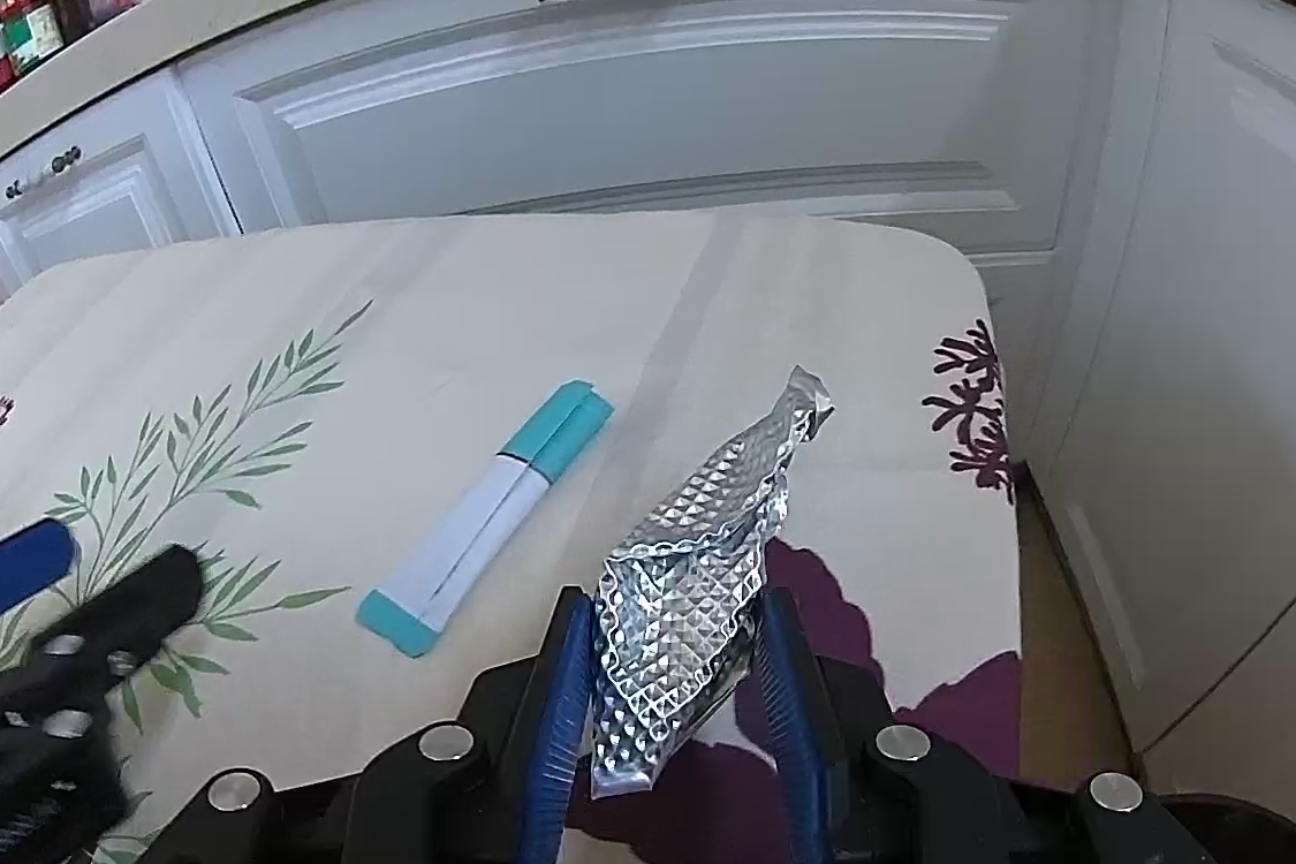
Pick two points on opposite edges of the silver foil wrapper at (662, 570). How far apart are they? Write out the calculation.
Real size ≈ 2.6 cm
Opposite edges: (610, 553), (752, 600)
Size in pixels = √((752 - 610)² + (600 - 553)²) = 150 px
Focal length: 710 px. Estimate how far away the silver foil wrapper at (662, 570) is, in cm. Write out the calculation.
Distance = focal length · real size / size in pixels = 710 · 2.6 / 150 = 12.3 cm
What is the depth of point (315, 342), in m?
0.262
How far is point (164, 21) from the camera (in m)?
0.391
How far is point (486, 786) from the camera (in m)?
0.073
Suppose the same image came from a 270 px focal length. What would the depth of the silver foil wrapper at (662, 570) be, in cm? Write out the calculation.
Distance = focal length · real size / size in pixels = 270 · 2.6 / 150 = 4.7 cm
